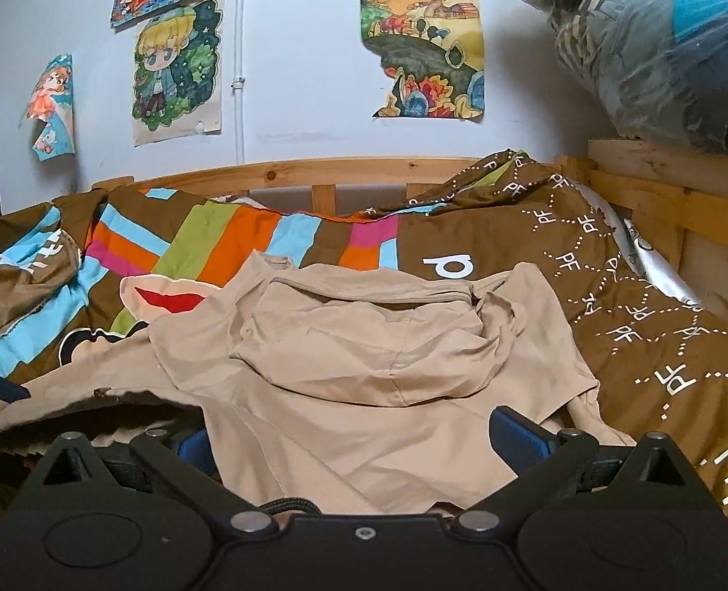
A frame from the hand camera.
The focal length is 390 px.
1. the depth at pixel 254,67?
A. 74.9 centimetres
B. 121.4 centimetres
A
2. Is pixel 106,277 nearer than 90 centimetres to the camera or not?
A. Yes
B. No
A
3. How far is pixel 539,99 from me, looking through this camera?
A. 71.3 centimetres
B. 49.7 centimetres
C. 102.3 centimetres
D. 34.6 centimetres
A
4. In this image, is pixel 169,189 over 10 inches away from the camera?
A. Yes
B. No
A
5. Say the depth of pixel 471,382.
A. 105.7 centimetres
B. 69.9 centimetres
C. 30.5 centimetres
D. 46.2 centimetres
C
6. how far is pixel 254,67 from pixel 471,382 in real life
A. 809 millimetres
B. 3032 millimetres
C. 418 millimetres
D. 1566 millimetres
A
